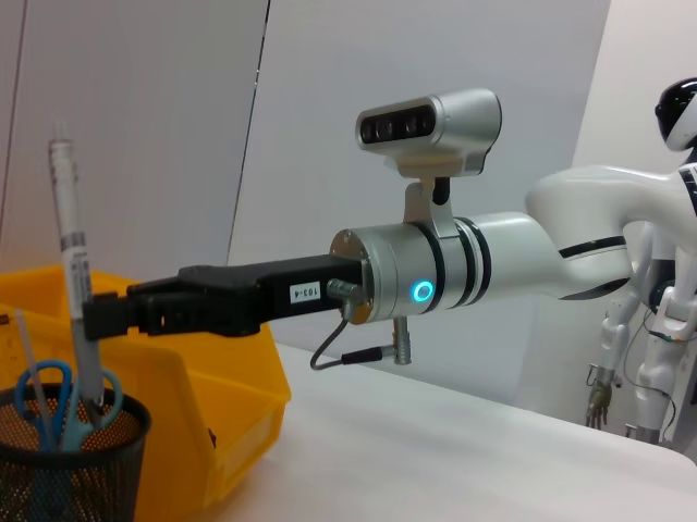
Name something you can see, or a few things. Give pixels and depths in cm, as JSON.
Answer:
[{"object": "pen holder", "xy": [75, 461], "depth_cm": 29.3}]

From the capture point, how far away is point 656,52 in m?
2.17

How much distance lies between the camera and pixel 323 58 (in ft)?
2.67

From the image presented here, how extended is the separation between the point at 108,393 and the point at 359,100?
0.54 m

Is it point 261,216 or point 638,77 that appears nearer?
point 261,216

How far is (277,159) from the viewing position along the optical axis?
2.770ft

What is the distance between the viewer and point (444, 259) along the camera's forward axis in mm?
412

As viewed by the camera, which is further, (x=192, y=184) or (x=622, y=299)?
(x=622, y=299)

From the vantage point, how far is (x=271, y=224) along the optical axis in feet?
2.81

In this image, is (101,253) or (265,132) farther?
(265,132)

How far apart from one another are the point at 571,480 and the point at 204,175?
501 millimetres

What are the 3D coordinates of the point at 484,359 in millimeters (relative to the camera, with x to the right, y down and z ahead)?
(176, 118, 817)

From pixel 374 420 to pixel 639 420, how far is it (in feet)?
4.46

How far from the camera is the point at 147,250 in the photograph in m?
0.69

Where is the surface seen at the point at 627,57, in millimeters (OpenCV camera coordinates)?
(942, -680, 2199)

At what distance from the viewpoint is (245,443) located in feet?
1.48

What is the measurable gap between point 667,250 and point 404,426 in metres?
1.54

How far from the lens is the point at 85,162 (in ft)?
1.83
